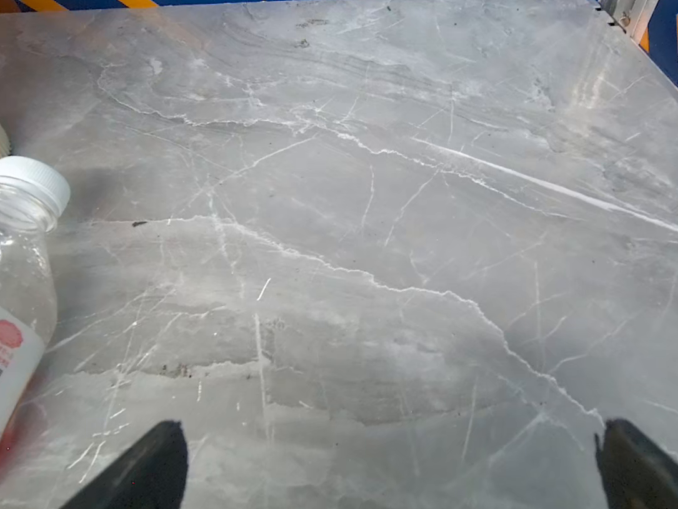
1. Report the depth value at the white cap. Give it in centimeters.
18.9 cm.
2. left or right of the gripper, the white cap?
Left.
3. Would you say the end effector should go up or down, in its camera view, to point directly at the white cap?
Up.
